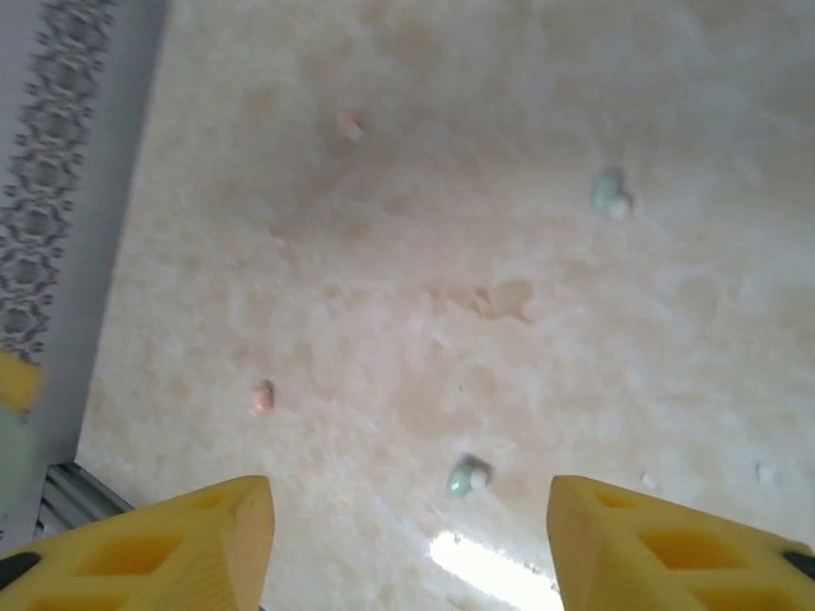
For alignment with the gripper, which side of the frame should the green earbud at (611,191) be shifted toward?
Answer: left
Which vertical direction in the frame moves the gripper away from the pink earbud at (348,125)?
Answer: down
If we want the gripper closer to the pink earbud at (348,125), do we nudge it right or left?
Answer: left
